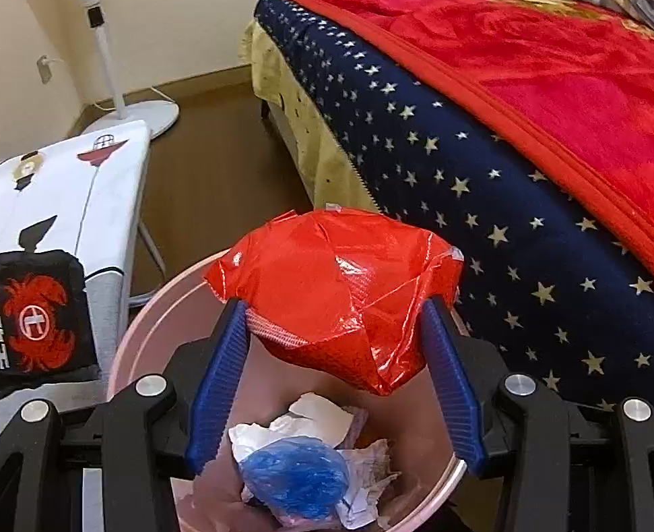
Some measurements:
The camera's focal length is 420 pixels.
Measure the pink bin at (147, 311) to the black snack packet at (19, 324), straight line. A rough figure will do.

14 centimeters.

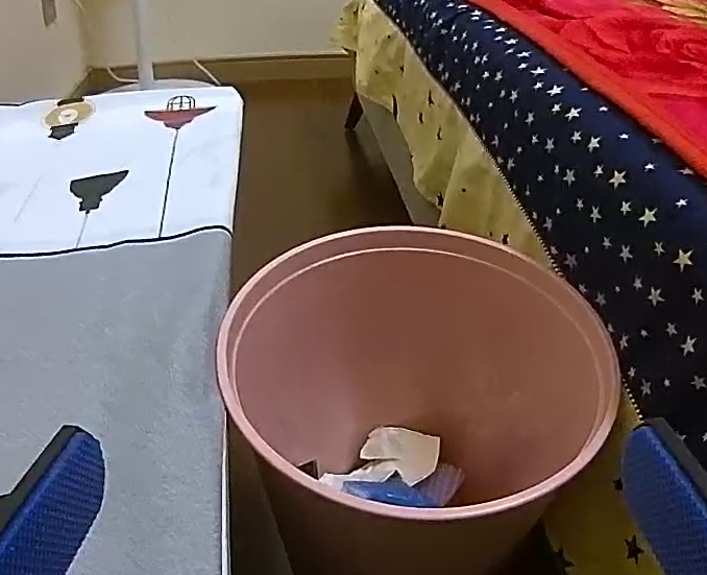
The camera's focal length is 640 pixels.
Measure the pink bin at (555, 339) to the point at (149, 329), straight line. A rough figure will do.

28 centimeters.

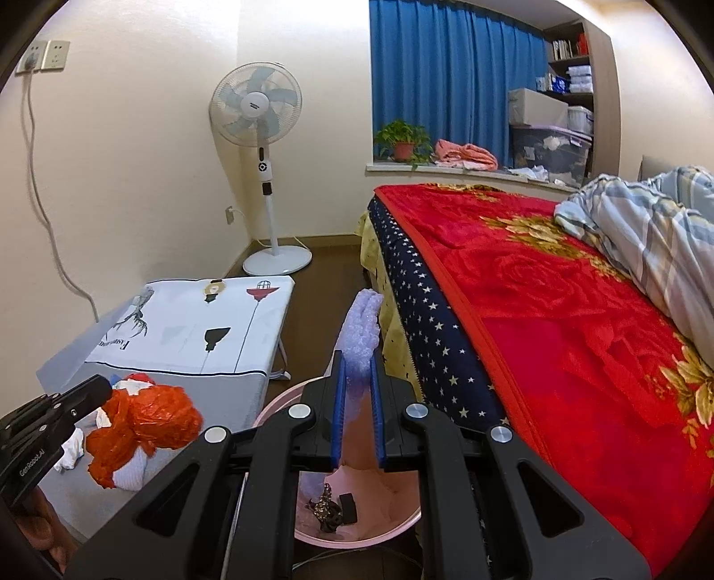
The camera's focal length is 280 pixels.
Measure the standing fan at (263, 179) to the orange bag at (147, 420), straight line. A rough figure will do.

134 centimeters.

